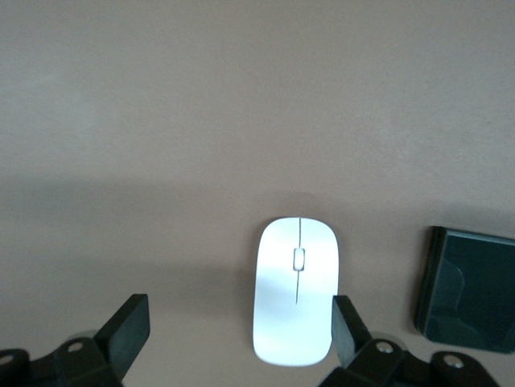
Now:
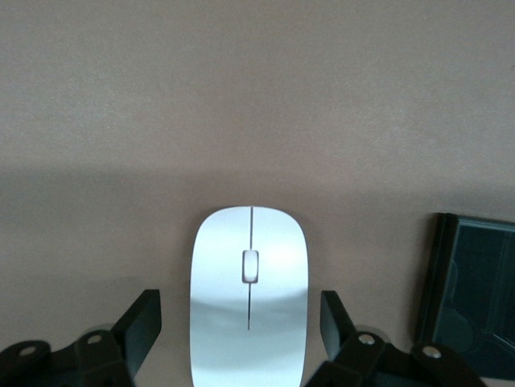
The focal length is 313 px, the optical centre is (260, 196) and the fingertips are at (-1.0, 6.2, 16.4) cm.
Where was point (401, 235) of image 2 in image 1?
[406, 241]
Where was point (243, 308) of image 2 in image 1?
[293, 288]
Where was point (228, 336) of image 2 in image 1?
[281, 308]
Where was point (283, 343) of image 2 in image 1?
[319, 317]
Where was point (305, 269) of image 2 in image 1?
[336, 264]
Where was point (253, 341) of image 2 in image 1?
[299, 314]
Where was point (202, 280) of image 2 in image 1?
[265, 268]
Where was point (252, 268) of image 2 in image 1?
[300, 260]
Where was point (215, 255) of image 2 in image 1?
[274, 251]
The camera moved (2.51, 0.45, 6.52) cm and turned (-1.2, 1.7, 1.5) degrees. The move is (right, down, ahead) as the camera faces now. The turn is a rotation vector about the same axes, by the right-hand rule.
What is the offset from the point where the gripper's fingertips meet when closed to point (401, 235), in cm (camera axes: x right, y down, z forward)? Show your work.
Match in image 1: (406, 241)
Lens distortion: small
With the camera's turn undone = (406, 241) rotated by (1.2, -1.7, -1.5) degrees = (395, 230)
Disparity in x = 395 - 401 = -6 px, too small to triangulate
Depth by eye ~ 16.7 cm
Right of the camera = (x - centre x) * depth / focal length = (401 - 260) * 16.7 / 313 = 7.5 cm
Down from the camera = (y - centre y) * depth / focal length = (235 - 196) * 16.7 / 313 = 2.1 cm
From the fingertips = (right, down, depth) - fingertips = (7.5, 2.1, 16.7) - (-1.0, 6.2, 16.4) = (8.5, -4.1, 0.3) cm
Is that point where the fingertips would close? no
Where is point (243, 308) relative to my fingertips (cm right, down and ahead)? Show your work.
Match in image 1: (293, 288)
Lens distortion: small
With the camera's turn undone = (293, 288) rotated by (1.2, -1.7, -1.5) degrees = (286, 280)
Disparity in x = 286 - 243 = 43 px
Pixels from centre = 286 - 260 = 26 px
Depth = (focal length * move right - pixels from centre * move ahead) / disparity = (313 * 2.51 - 26 * 6.52) / 43 = (785.63 - 169.52) / 43 = 616.11 / 43 = 14.3 cm
Right of the camera = (x - centre x) * depth / focal length = (243 - 260) * 14.3 / 313 = -0.8 cm
Down from the camera = (y - centre y) * depth / focal length = (308 - 196) * 14.3 / 313 = 5.1 cm
From the fingertips = (right, down, depth) - fingertips = (-0.8, 5.1, 14.3) - (-1.0, 6.2, 16.4) = (0.2, -1.1, -2.1) cm
Is that point where the fingertips would close? maybe
